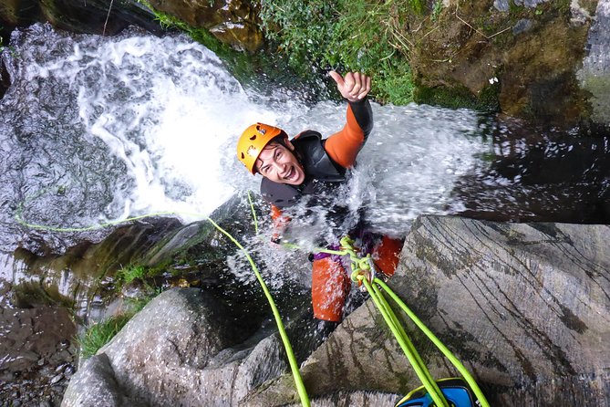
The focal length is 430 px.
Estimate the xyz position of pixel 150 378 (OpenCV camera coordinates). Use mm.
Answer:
(-1157, 1311, 3244)

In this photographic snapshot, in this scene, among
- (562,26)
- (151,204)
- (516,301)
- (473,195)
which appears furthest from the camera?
(151,204)

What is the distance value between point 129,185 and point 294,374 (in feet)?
15.8

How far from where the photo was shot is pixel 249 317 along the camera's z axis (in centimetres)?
391

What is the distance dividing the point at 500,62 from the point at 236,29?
306cm

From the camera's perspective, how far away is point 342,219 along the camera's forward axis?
3895 mm

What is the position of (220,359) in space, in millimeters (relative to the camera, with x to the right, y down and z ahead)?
(-627, 1149, 3191)

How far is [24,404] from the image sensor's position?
4.92 meters

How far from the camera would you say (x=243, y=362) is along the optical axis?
2.94 m

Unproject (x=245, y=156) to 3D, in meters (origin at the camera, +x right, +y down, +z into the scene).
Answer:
(-0.47, -0.38, 3.46)

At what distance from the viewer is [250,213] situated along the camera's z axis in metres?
4.79

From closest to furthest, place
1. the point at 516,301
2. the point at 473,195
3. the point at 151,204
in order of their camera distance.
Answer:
1. the point at 516,301
2. the point at 473,195
3. the point at 151,204

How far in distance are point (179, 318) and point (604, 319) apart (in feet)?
9.07

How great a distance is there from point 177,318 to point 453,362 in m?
2.39

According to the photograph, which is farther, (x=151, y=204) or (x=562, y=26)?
(x=151, y=204)

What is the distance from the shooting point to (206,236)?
4.62 meters

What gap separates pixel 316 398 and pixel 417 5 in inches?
128

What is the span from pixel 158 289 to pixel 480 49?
3.62m

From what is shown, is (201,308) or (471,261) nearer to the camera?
(471,261)

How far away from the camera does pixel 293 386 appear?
2080 millimetres

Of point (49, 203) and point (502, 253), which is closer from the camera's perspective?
point (502, 253)

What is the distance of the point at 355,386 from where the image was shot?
6.39 feet

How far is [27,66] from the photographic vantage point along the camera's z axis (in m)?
6.59
